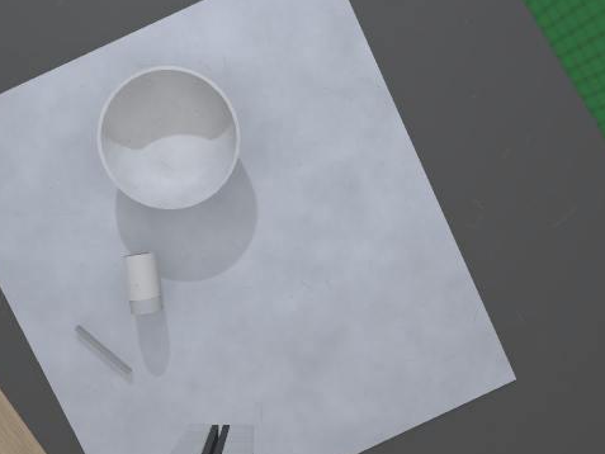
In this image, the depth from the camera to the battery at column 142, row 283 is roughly 0.400 m.
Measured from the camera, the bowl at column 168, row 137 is 0.419 m away.
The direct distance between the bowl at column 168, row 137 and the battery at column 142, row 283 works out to 0.126 m.
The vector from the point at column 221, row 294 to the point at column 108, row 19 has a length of 0.256 m.
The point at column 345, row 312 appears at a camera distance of 0.435 m.
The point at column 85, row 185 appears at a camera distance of 0.421 m.
